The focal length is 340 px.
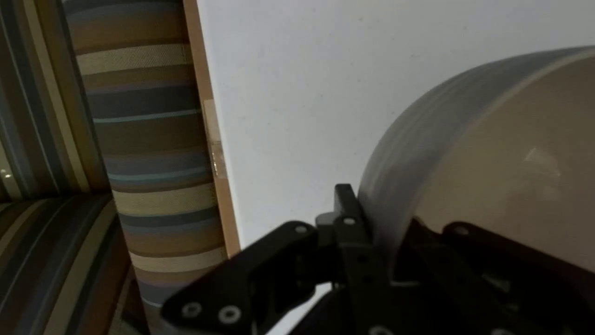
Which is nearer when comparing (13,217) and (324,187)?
(324,187)

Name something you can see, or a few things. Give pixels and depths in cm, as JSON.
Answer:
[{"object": "bowl", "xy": [506, 153], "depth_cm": 18.1}]

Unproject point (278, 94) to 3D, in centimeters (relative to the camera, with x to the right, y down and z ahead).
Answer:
(-1.6, -5.4, 24.7)

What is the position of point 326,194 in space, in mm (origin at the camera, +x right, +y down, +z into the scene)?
(21, 19, 265)

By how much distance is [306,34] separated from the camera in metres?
0.233

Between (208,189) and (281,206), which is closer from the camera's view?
(281,206)

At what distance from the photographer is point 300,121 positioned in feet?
0.822

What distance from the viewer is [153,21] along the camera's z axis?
11.64 inches

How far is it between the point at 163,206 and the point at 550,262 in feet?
1.049

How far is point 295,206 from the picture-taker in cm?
27.1

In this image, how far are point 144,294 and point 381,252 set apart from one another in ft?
1.181

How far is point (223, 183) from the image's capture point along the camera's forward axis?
0.302 metres

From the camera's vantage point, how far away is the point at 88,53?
31.0cm

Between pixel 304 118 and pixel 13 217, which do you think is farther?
pixel 13 217

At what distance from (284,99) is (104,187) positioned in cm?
44.3

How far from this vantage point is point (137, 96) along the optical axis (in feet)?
1.021

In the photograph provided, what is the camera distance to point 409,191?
11.1cm

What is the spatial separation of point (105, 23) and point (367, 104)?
0.238 metres
